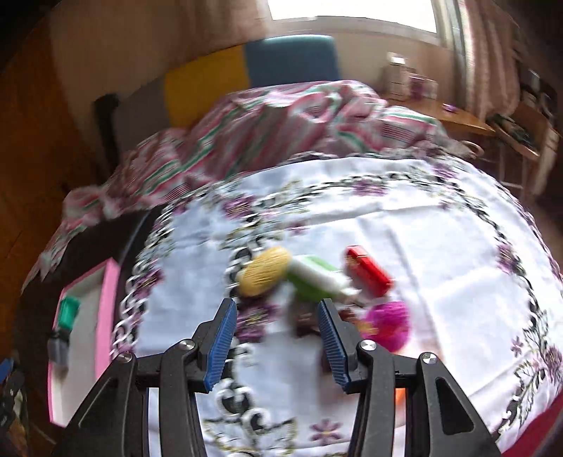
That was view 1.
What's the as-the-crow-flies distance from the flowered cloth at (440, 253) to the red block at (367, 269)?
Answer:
~12.3 cm
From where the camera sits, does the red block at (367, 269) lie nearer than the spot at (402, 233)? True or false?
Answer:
true
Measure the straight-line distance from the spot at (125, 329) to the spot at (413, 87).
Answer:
134.1 cm or so.
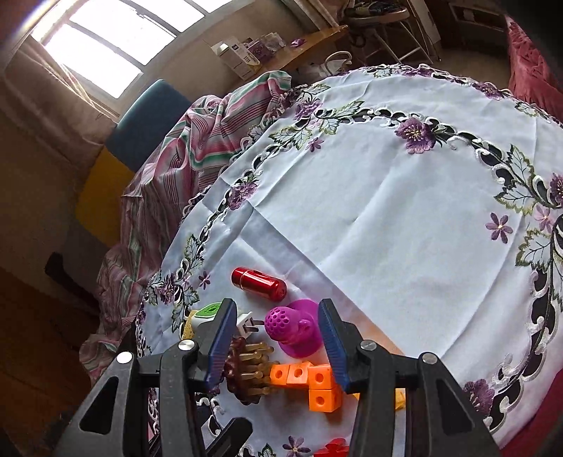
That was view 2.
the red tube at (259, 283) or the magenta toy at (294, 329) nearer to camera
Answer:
The magenta toy is closest.
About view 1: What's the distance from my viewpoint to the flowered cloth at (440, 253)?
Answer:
23.5 cm, roughly.
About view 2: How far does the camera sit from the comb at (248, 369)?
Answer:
Somewhere near 15.7 cm.
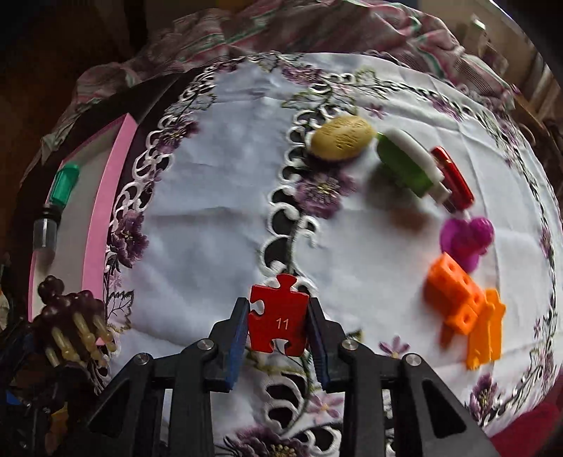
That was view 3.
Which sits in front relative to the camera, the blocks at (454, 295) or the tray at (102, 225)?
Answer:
The closer one is the blocks.
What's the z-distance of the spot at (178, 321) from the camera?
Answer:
Depth: 14.9 cm.
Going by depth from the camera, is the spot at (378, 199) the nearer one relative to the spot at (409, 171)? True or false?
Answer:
false
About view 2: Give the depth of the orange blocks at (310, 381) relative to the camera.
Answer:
Roughly 14.3 cm.
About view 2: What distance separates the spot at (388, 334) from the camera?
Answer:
Looks like 14.1 cm.
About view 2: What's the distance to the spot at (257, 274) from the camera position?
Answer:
23.0 cm or so.
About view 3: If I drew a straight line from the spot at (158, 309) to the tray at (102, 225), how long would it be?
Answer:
11.3 cm or so.
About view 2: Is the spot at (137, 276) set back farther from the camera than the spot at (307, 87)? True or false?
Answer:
true
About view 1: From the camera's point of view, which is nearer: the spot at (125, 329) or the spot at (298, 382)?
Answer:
Looks like the spot at (298, 382).
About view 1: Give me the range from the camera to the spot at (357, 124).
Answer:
It's about 40.2 cm away.
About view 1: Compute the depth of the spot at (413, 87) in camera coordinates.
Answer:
67.9 cm or so.
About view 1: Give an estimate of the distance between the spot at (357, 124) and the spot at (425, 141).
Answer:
Approximately 17.2 cm.
